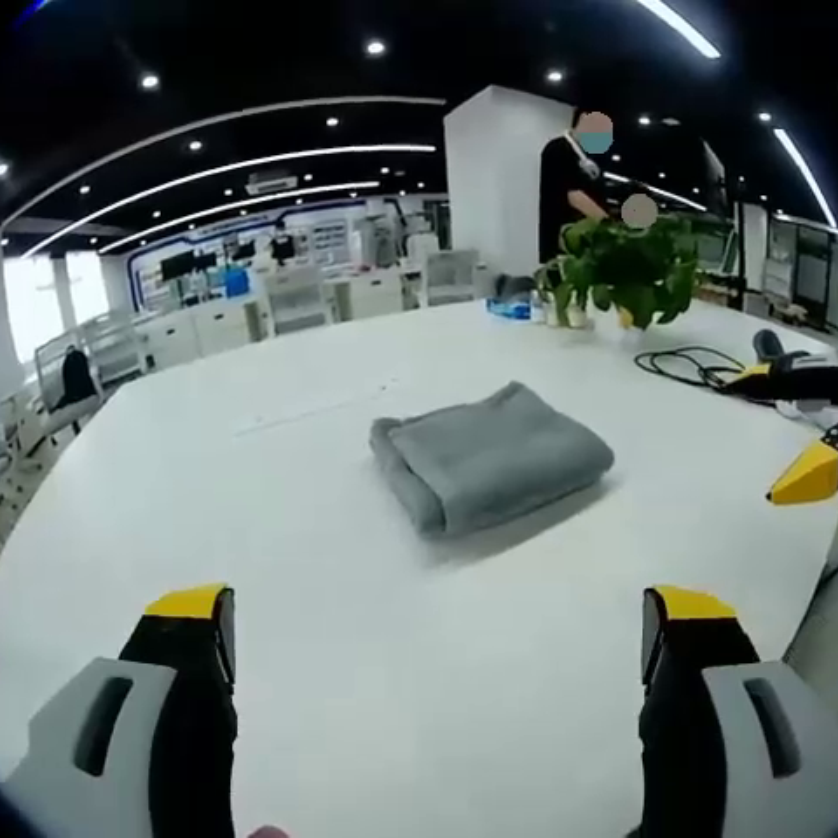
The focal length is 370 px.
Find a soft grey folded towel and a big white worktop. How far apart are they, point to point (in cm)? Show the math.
Soft grey folded towel: at (493, 456), depth ≈ 33.1 cm
Big white worktop: at (309, 576), depth ≈ 25.8 cm
Gap in the image plane ≈ 17.4 cm
Depth gap = 33.1 - 25.8 = 7.3 cm
Total distance = sqrt(gap in the image plane^2 + depth gap^2) = sqrt(17.4^2 + 7.3^2) = 18.9 cm
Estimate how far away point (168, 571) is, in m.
0.243
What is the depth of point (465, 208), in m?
3.456
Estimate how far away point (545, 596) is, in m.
0.238
